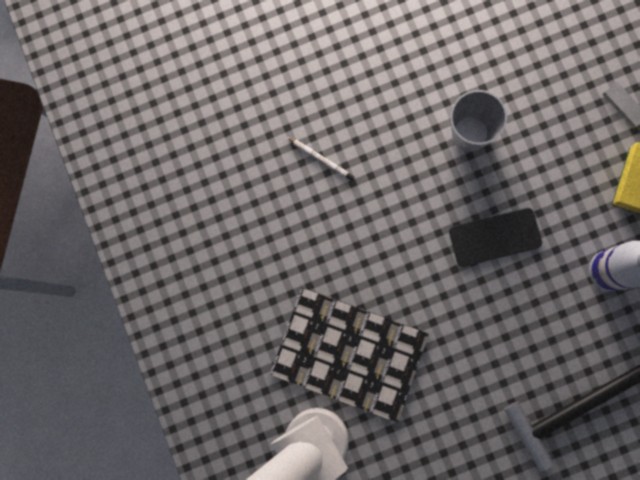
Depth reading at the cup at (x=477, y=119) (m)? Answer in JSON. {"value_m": 1.33}
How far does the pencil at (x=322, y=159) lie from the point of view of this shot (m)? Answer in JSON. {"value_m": 1.34}
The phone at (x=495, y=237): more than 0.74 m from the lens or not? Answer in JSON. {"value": true}
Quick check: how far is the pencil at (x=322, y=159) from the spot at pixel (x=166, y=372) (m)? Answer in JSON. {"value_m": 0.45}
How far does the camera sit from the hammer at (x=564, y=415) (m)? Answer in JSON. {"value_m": 1.25}
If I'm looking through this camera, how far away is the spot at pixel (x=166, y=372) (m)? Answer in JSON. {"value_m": 1.32}
